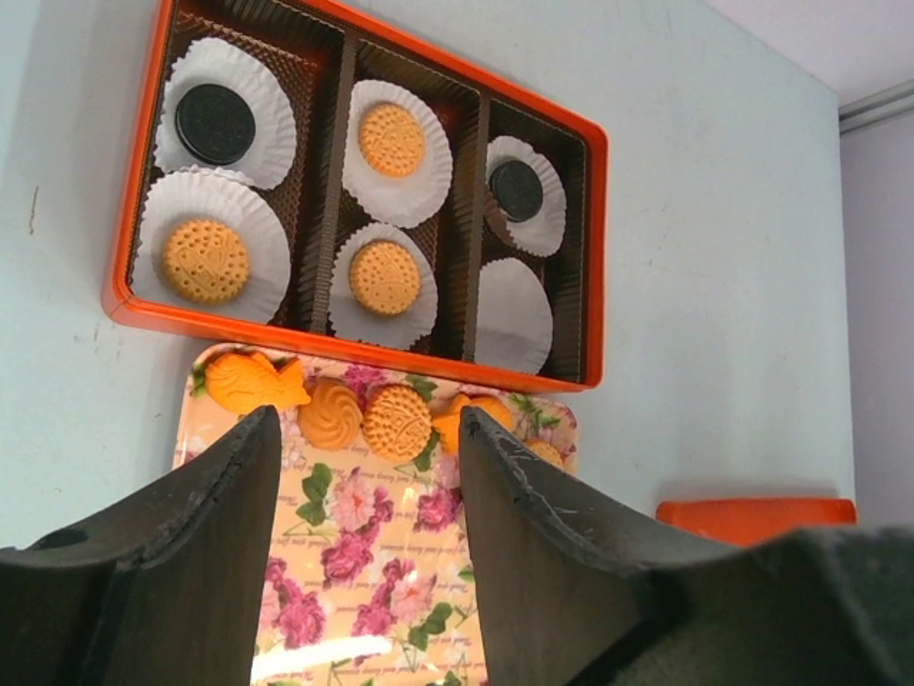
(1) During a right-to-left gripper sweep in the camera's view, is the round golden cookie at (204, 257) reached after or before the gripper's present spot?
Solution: after
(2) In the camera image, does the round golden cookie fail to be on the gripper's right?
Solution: yes
